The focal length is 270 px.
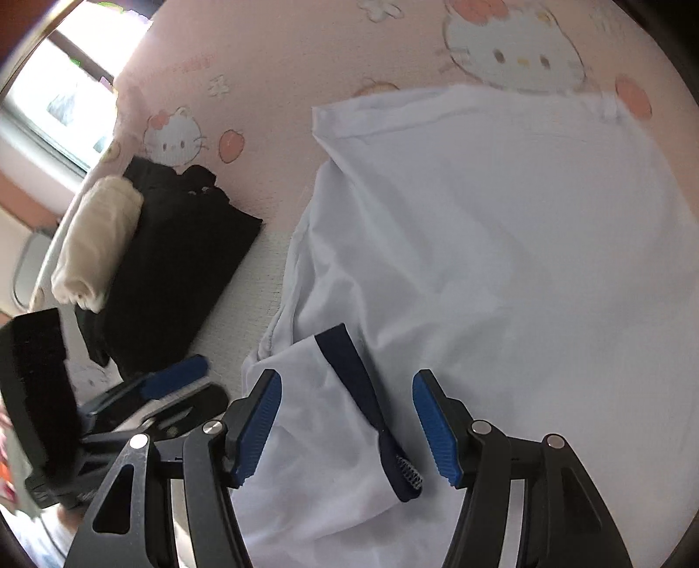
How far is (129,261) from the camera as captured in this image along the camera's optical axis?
7.98 inches

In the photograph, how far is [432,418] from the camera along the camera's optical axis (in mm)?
87

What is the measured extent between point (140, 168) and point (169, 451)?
385mm

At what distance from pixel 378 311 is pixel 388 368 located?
3.4 cm

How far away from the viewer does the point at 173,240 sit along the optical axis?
8.89 inches

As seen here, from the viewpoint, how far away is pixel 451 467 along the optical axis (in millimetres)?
64

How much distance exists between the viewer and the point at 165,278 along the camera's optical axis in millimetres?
225

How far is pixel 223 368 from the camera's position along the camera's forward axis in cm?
22.6

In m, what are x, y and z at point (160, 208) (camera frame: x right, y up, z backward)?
(-0.197, 0.095, -0.222)

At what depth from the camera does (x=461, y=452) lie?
0.065 m

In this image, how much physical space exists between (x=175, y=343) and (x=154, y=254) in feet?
0.313

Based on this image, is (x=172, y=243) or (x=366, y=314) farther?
(x=172, y=243)

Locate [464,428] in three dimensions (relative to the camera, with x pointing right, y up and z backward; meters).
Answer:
(0.036, -0.041, -0.072)

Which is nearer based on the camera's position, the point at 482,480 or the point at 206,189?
the point at 482,480

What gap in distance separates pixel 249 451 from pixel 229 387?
16.8 cm

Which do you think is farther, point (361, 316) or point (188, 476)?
point (361, 316)

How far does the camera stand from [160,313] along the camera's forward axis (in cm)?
22.6

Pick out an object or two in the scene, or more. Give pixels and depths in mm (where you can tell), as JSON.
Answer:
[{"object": "white shirt", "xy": [502, 244]}, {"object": "navy cuff", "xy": [362, 384]}, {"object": "folded black garment", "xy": [183, 262], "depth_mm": 234}, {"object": "cream roll", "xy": [96, 240]}]
